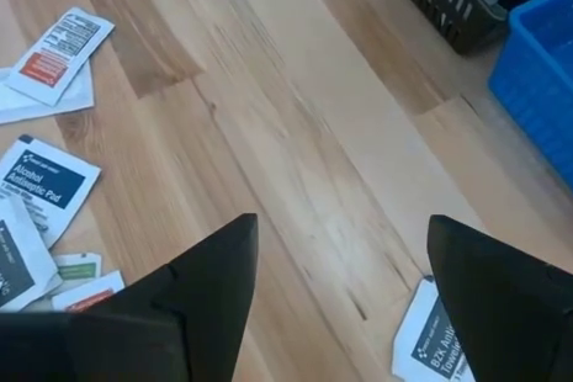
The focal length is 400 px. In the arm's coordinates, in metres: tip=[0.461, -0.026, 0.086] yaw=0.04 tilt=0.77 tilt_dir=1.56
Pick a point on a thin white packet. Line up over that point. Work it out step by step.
Thin white packet: at (41, 174)
Spot straight below the gripper: (317, 276)
Gap right in the image ≈ -0.143 m
Gap up in the image ≈ 0.049 m
Image right, in the arm's axes = (cos(yaw), sin(yaw)) = (cos(0.04), sin(0.04)) = (0.999, 0.040)
Image up, in the arm's axes = (-sin(yaw), cos(yaw)) = (-0.040, 0.999)
Move = gap right × image right + gap up × image up = -0.143 × (0.999, 0.040) + 0.049 × (-0.040, 0.999) = (-0.145, 0.043) m
Target = tip + move = (0.461, -0.026) + (-0.145, 0.043) = (0.316, 0.017) m
Distance to move = √((-0.145)² + 0.043²) = 0.151 m
Lined up before the move (within 0.02 m)? 0.151 ≥ 0.02, so no
